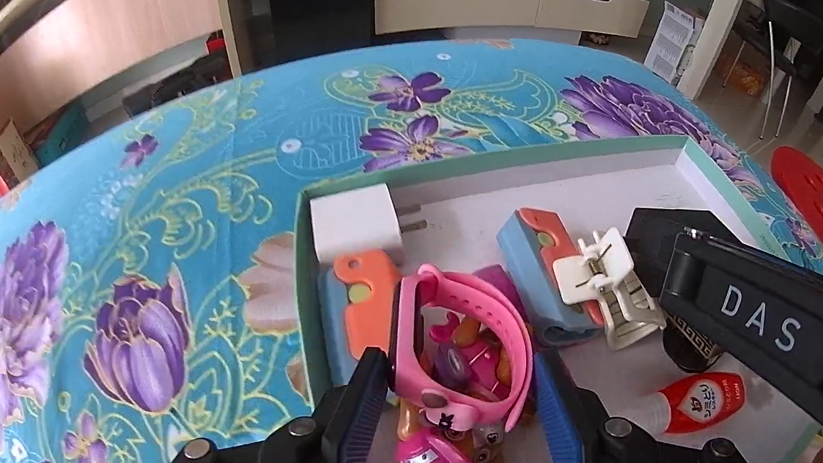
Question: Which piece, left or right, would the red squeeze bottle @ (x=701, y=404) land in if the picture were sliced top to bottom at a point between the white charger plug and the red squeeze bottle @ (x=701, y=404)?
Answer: Right

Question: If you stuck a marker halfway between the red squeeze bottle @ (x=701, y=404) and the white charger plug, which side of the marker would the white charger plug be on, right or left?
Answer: Left

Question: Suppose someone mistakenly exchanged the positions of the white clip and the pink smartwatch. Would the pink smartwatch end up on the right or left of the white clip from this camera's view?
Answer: Right

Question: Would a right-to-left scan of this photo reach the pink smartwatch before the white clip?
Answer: No

